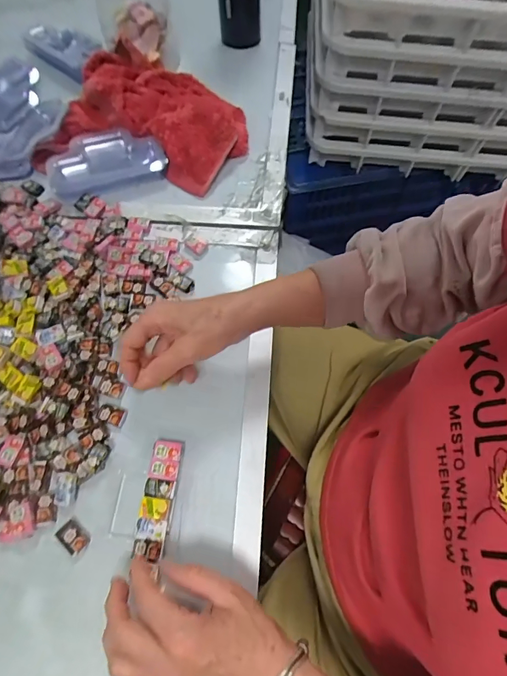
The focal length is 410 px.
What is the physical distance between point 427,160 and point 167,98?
1.683ft

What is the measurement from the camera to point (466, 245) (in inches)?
12.43

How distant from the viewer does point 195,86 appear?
55.2cm

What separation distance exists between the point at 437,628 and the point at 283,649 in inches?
4.70

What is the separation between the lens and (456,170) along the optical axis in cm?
80.0

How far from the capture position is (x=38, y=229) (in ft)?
1.547

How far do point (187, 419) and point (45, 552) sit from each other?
0.164m

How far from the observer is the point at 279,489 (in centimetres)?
52.4

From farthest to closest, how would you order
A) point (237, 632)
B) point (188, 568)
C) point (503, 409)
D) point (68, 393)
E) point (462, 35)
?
1. point (462, 35)
2. point (68, 393)
3. point (188, 568)
4. point (237, 632)
5. point (503, 409)

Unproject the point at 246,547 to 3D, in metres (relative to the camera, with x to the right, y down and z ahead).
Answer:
(-0.006, 0.180, 0.350)

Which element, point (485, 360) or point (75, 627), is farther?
point (75, 627)

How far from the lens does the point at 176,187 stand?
50.9cm

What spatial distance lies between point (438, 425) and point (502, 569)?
0.257 ft

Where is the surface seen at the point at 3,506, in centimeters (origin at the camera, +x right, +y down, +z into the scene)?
(-22.3, 15.0, 36.2)

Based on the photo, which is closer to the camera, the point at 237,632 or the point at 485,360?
the point at 485,360

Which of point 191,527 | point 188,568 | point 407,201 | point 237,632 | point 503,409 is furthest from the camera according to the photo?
point 407,201

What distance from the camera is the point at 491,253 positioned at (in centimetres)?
29.1

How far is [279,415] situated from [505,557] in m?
0.348

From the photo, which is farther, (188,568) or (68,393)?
(68,393)

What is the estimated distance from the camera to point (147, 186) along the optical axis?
1.680ft

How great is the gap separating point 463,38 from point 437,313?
0.498 meters

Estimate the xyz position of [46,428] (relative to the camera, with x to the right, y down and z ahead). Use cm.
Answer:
(-19.4, 8.5, 38.1)

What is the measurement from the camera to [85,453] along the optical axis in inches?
15.07
